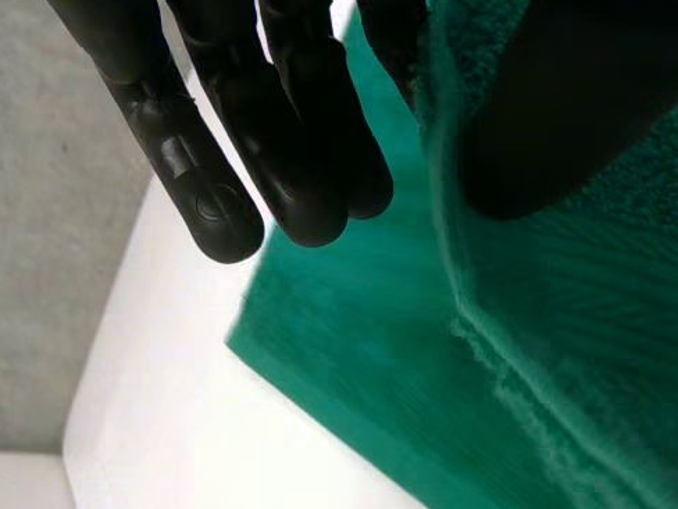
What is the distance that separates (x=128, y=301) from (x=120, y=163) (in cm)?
17.8

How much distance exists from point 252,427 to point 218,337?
0.279 feet

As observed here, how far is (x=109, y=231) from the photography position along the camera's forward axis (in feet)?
2.252

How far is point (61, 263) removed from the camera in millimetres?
665

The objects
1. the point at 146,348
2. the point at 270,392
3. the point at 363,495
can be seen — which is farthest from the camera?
the point at 146,348

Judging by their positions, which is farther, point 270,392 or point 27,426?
point 27,426

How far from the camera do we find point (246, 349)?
0.365 meters

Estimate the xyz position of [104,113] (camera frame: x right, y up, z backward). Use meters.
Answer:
(-0.277, 0.167, -0.661)

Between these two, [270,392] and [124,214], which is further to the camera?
[124,214]

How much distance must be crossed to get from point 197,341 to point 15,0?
445mm

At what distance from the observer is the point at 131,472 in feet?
1.549

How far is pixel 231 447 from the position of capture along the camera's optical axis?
0.352 metres

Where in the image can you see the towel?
[595, 331]

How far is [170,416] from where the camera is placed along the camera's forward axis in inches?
17.22

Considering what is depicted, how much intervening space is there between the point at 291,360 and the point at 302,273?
52 mm

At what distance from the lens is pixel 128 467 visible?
47.8 cm

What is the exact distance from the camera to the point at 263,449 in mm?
321

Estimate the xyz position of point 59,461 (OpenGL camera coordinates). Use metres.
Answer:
(-0.331, -0.245, -0.664)
